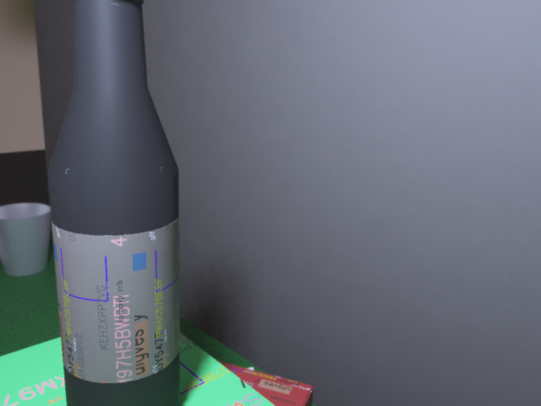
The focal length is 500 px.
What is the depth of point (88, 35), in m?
0.21
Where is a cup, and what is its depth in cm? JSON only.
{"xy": [24, 238], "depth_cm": 61.0}
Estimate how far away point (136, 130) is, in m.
0.22
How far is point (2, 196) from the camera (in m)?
3.34
